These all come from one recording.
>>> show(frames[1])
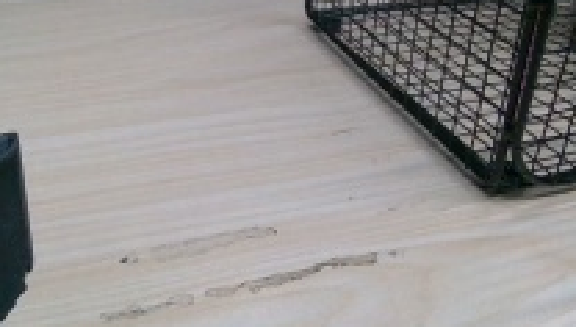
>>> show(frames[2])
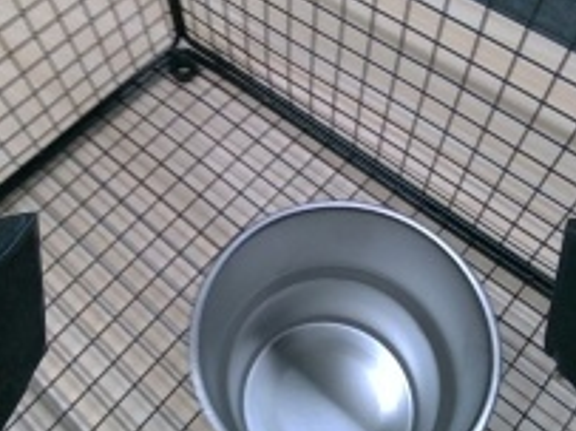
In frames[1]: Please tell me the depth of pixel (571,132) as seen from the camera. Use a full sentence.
In camera coordinates, pixel (571,132) has a depth of 29 cm.
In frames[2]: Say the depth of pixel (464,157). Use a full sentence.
Pixel (464,157) is at a depth of 29 cm.
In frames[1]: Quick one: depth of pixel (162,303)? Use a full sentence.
Pixel (162,303) has a depth from the camera of 20 cm.
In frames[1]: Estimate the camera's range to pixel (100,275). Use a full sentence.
Pixel (100,275) is at a depth of 21 cm.
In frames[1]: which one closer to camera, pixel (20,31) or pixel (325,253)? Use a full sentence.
The nearer to the camera, of pixel (20,31) and pixel (325,253), is pixel (325,253).
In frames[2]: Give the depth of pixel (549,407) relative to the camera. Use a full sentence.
Pixel (549,407) appears at a camera distance of 24 cm.
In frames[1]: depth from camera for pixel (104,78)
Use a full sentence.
The z-distance from the camera to pixel (104,78) is 33 cm.
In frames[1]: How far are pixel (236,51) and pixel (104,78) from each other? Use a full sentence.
Between pixel (236,51) and pixel (104,78), the distance is 8 cm.
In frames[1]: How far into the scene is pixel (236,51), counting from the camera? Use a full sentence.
From the lens, pixel (236,51) is about 37 cm away.
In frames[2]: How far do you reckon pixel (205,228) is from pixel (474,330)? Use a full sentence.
Between pixel (205,228) and pixel (474,330), the distance is 13 cm.
